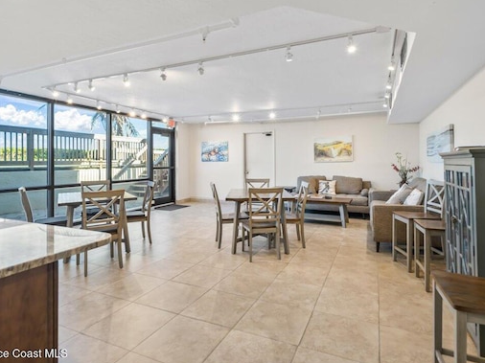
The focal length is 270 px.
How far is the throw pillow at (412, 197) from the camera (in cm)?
395.3
